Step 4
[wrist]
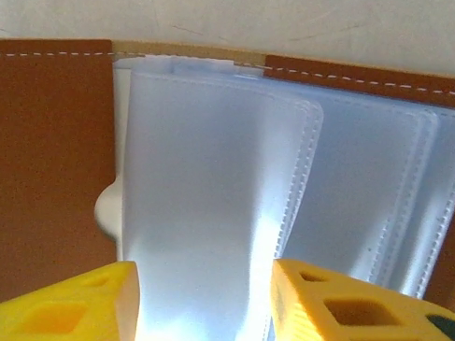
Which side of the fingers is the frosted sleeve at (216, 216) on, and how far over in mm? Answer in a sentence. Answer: The left/right gap between the gripper fingers and the frosted sleeve at (216, 216) measures 3 mm right.
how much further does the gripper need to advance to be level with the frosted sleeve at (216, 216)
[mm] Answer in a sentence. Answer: In the gripper's forward direction, the gap from the tips to the frosted sleeve at (216, 216) measures 11 mm.
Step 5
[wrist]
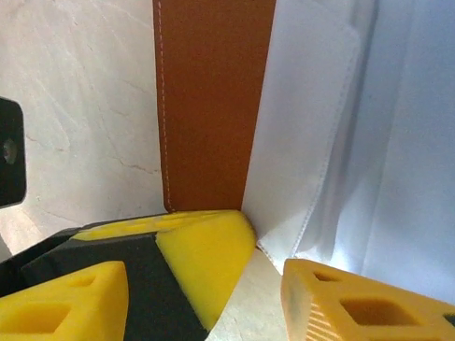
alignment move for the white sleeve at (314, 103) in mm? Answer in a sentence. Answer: To face the white sleeve at (314, 103) head-on, the hand should translate 36 mm right and 31 mm up.
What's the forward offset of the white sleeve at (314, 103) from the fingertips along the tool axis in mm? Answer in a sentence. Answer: In the pointing direction, the distance still to close between the jaws and the white sleeve at (314, 103) is 44 mm.
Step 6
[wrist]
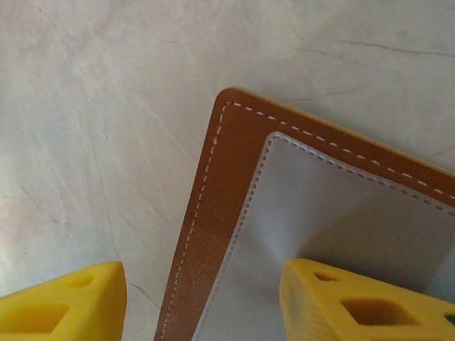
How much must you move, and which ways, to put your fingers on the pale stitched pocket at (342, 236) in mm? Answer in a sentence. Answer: To land the fingertips on the pale stitched pocket at (342, 236), translate the gripper 30 mm right, 19 mm up and 5 mm back.
